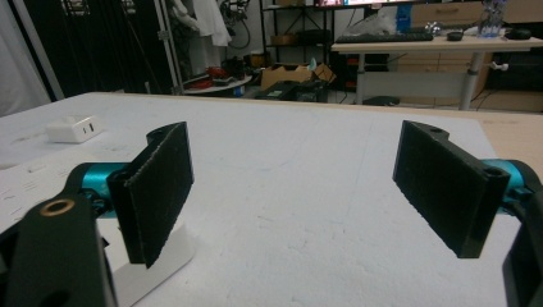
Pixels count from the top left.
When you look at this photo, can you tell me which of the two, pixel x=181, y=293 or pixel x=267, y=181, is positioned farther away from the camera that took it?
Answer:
pixel x=267, y=181
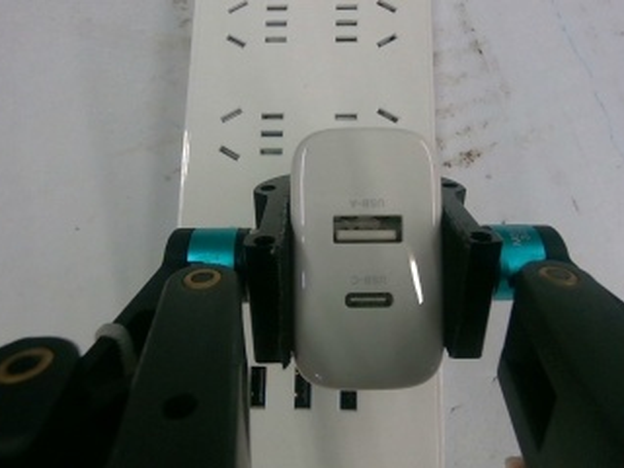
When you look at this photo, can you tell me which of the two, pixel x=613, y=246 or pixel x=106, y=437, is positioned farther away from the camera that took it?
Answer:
pixel x=613, y=246
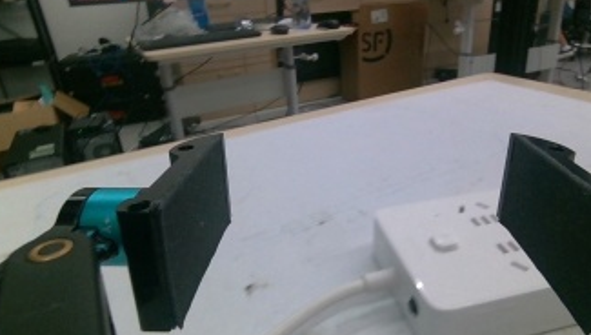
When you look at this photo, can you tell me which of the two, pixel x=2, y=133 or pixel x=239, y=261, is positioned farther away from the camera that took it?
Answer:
pixel x=2, y=133
